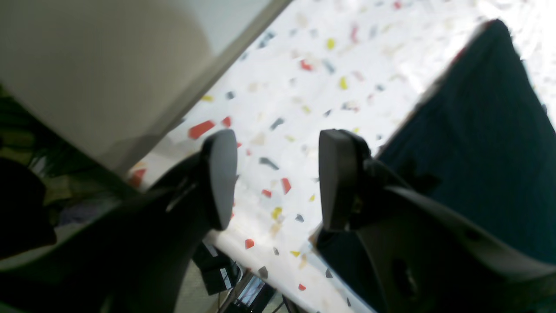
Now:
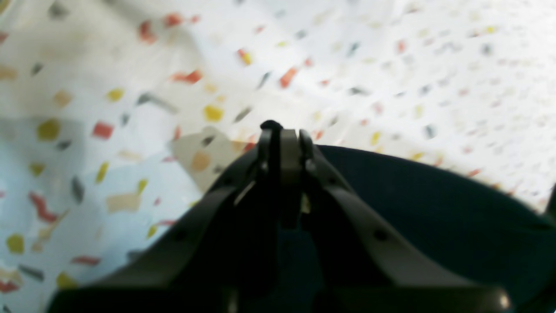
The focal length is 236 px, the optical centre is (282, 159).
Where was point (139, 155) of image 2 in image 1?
[404, 29]
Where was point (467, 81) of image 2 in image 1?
out of view
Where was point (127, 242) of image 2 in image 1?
[380, 77]
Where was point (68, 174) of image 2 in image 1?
[370, 20]
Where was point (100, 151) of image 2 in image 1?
[389, 17]
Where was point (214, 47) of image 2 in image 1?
out of view
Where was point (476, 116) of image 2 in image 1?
out of view
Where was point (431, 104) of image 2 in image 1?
out of view
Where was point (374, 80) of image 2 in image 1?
[530, 54]
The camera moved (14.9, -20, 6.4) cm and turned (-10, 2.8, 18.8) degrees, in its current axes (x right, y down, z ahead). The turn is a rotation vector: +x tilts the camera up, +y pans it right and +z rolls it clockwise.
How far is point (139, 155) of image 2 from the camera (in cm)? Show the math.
In image 1: (404, 29)
Lens distortion: small
Without the rotation = (404, 29) rotated by (10, -2.8, -18.8) degrees = (345, -63)
Shift in y = -63 − 155 = -218 px
Pixels from centre = -63 − 159 = -222 px
Depth = (focal length × move down − pixels from centre × move ahead) ÷ shift = (236 × (-20) − (-222) × 6.4) ÷ (-218) = (-4720 − (-1420.8)) ÷ (-218) = -3299.2 ÷ (-218) = 15.1 cm
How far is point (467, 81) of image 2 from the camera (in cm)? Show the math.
In image 1: out of view, so can't triangulate
Depth ≈ 22.2 cm
